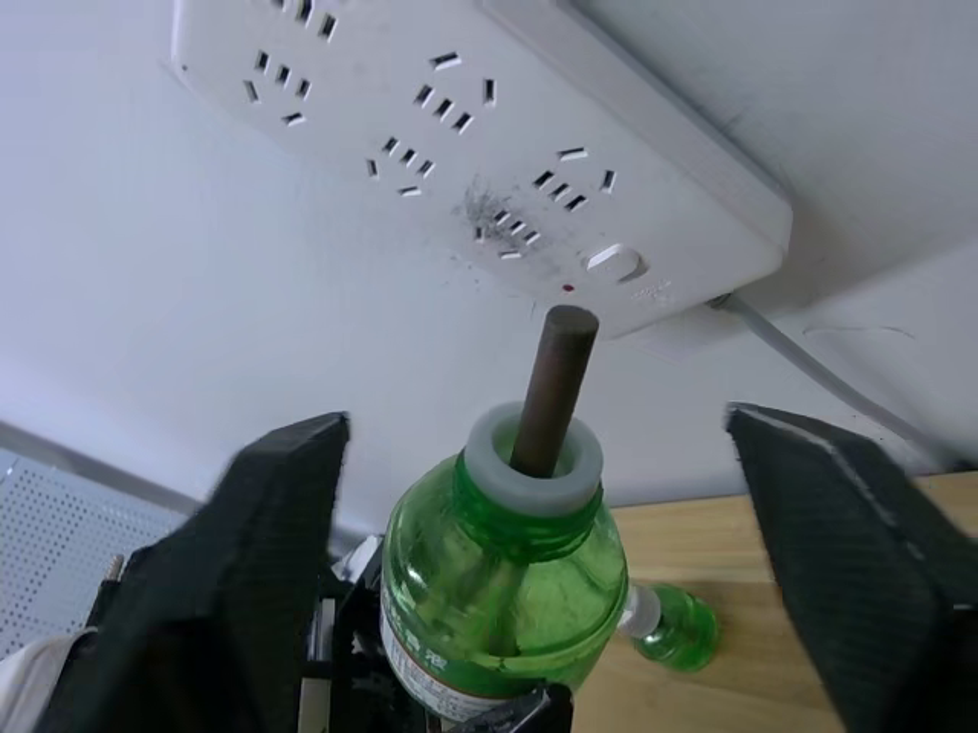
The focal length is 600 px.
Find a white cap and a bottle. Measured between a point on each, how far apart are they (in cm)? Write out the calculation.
White cap: at (494, 481), depth ≈ 10.0 cm
Bottle: at (674, 629), depth ≈ 34.0 cm
Gap across the image ≈ 16.9 cm
Depth gap = 34.0 − 10.0 = 24.0 cm
Straight-line distance = √(gap across the image² + depth gap²) = √(16.9² + 24.0²) = 29.4 cm
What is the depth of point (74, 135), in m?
0.311
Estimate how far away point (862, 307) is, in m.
0.235
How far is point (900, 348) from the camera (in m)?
0.250
